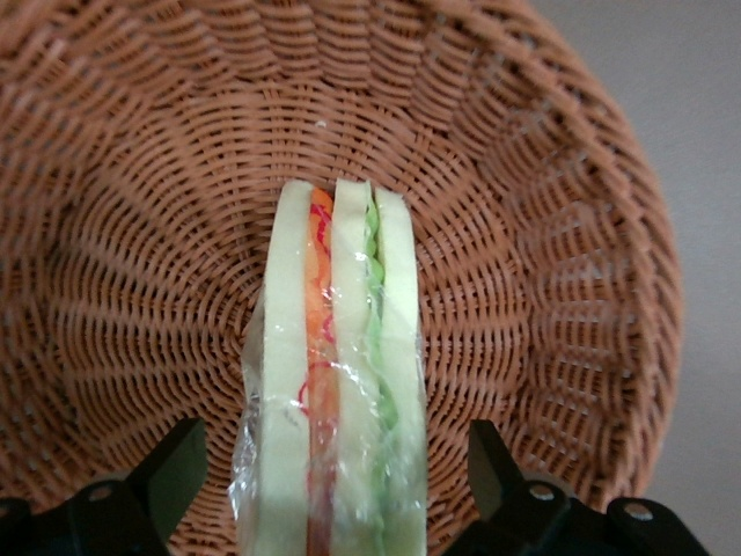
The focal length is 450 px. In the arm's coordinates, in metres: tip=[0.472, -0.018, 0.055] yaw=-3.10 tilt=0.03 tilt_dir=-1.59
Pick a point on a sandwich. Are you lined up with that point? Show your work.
Sandwich: pixel (336, 382)
Where the gripper would land: (340, 427)
Gap right in the image ≈ 0.002 m
Gap up in the image ≈ 0.029 m
Image right, in the arm's axes = (cos(yaw), sin(yaw)) = (cos(-3.10), sin(-3.10)) = (-0.999, -0.042)
Image up, in the arm's axes = (-sin(yaw), cos(yaw)) = (0.042, -0.999)
Move = gap right · image right + gap up · image up = 0.002 · (-0.999, -0.042) + 0.029 · (0.042, -0.999) = (-0.001, -0.029) m
Goal = tip + move = (0.472, -0.018) + (-0.001, -0.029) = (0.471, -0.047) m
Distance to move = √((-0.001)² + (-0.029)²) = 0.029 m
Lined up (within 0.02 m)? 0.029 ≥ 0.02, so no
